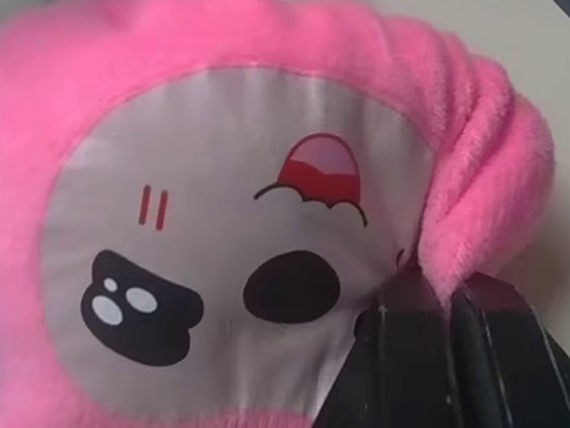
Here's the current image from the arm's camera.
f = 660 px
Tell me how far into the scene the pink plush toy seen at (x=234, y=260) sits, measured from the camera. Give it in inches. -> Its depth is about 3.2 in.
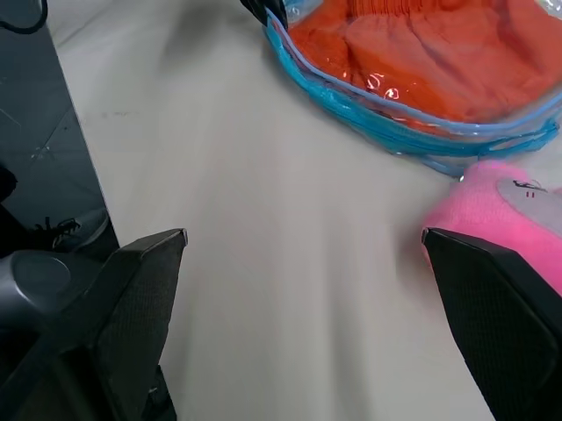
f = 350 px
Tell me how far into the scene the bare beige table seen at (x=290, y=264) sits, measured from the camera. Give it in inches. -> Its depth is about 7.7 in.
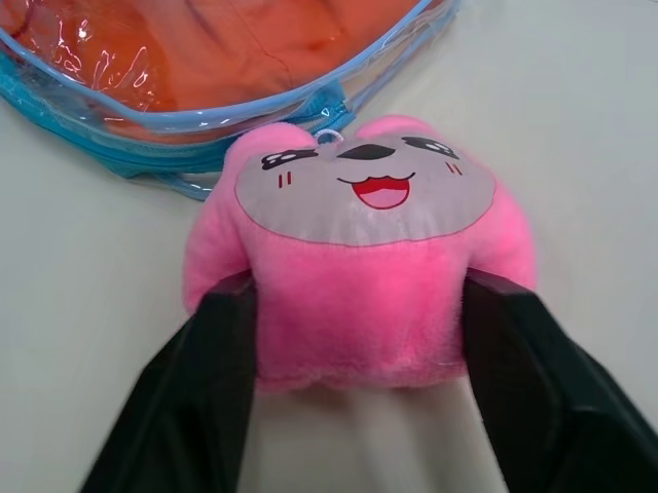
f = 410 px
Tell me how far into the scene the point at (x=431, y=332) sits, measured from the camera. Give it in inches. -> Its depth is about 3.4 in.
